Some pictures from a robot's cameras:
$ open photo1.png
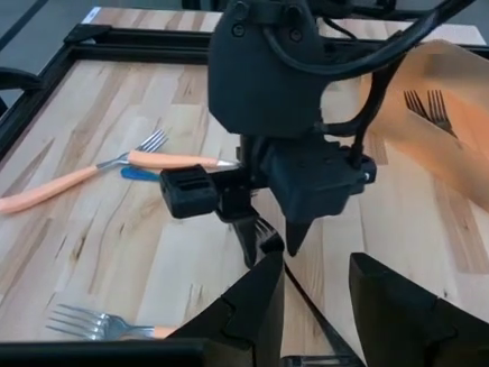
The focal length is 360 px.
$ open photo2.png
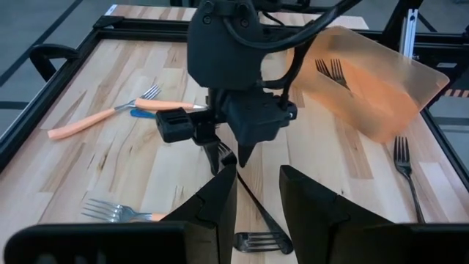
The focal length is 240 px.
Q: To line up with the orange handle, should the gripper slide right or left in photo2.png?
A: left
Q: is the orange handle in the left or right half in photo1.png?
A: left
